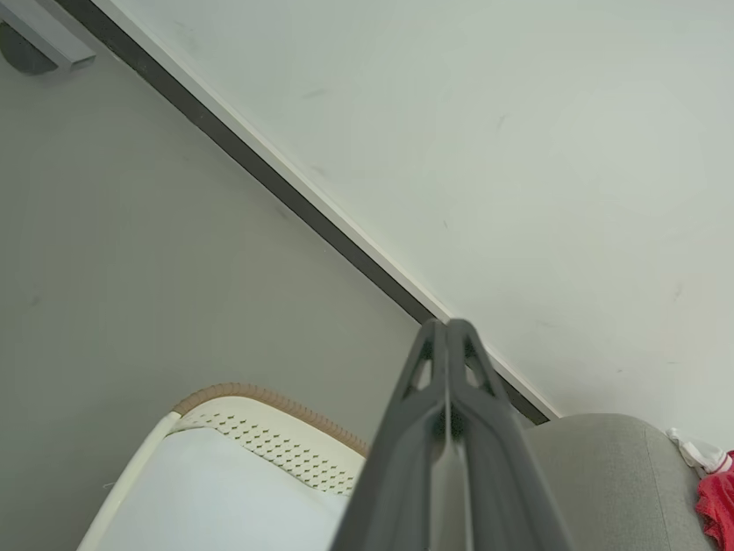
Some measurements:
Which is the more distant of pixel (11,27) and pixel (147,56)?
Pixel (147,56)
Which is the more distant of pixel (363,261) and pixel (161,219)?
Pixel (363,261)
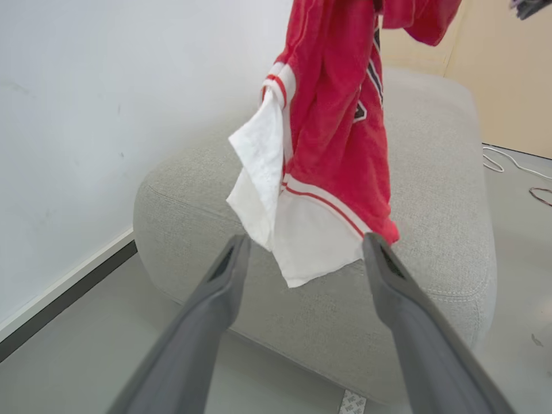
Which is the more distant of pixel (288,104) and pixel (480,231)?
Pixel (480,231)
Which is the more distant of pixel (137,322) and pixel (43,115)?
Pixel (137,322)
